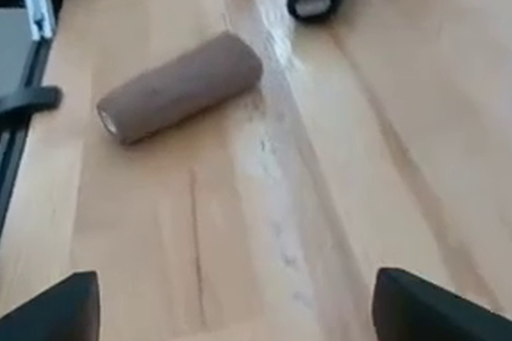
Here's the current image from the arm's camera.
1. How long is the brown roll near (206,75), as best you can tell?
[A] 11 centimeters
[B] 16 centimeters
[A]
2. The brown roll near (206,75) width?
[A] 8 centimeters
[B] 4 centimeters
[B]
